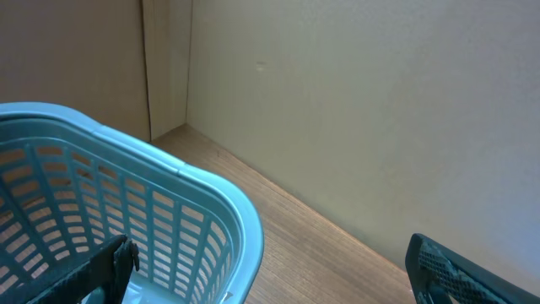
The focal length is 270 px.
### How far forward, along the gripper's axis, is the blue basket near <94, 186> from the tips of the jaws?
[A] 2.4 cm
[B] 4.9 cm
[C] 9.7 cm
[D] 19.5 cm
[D] 19.5 cm

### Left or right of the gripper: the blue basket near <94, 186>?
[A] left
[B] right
[A] left

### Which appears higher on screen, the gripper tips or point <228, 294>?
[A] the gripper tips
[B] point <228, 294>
[A] the gripper tips

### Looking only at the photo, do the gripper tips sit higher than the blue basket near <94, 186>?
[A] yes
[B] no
[B] no

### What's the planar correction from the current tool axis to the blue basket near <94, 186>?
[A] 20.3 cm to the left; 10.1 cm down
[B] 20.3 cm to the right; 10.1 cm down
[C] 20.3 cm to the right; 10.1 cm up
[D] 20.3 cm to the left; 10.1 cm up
[A] 20.3 cm to the left; 10.1 cm down

